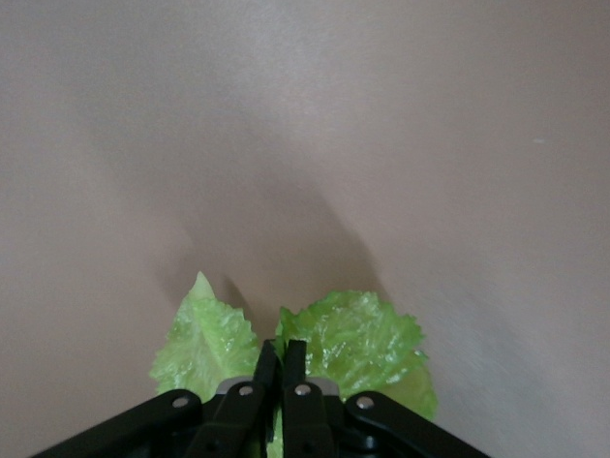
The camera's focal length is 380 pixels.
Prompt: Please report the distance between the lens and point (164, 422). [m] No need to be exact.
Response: 0.10 metres

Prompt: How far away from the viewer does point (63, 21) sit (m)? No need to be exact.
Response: 0.22 metres

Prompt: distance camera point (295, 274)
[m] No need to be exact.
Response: 0.22 metres

